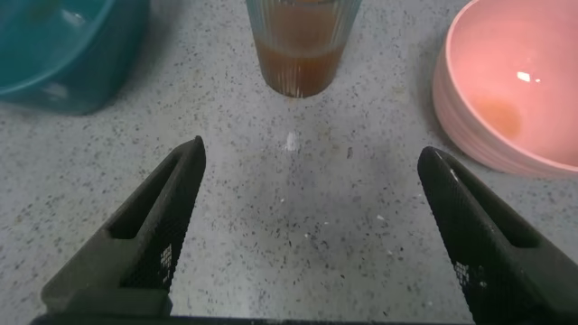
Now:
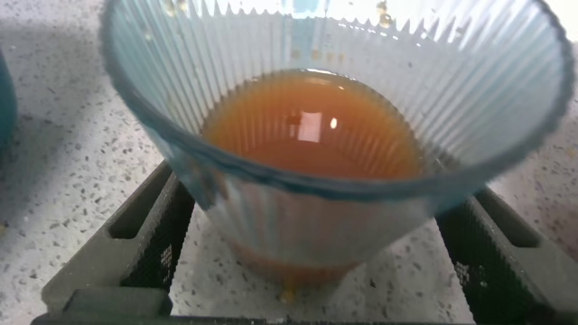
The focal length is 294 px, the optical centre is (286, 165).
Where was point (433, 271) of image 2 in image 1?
[363, 98]
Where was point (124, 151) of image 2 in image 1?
[205, 31]
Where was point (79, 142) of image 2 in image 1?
[181, 25]
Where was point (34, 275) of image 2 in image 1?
[172, 85]
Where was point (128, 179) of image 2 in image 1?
[209, 45]
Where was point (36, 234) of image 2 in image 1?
[168, 68]
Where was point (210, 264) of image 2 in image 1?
[252, 86]
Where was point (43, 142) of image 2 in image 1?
[162, 24]
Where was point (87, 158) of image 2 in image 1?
[186, 34]
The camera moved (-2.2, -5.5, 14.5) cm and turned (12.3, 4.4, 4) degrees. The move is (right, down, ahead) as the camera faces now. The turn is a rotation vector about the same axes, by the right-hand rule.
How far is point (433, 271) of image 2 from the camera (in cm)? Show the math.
Match in image 1: (363, 98)
Lens distortion: small
Without the rotation = (363, 98) rotated by (-12.3, -4.4, -4) degrees = (335, 159)
Shift in y = 159 - 271 = -112 px
Pixels from centre = 159 - 165 = -6 px
Depth = (focal length * move down - pixels from centre * move ahead) / shift = (294 * (-5.5) - (-6) * 14.5) / (-112) = (-1617 - (-87)) / (-112) = -1530 / (-112) = 13.7 cm
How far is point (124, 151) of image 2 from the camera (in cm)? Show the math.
Match in image 1: (205, 31)
Lens distortion: small
Without the rotation = (205, 31) rotated by (-12.3, -4.4, -4) degrees = (180, 105)
Shift in x = 180 - 124 = 56 px
Pixels from centre = 180 - 286 = -106 px
Depth = (focal length * move right - pixels from centre * move ahead) / shift = (294 * (-2.2) - (-106) * 14.5) / 56 = (-646.8 - (-1537)) / 56 = 890.2 / 56 = 15.9 cm
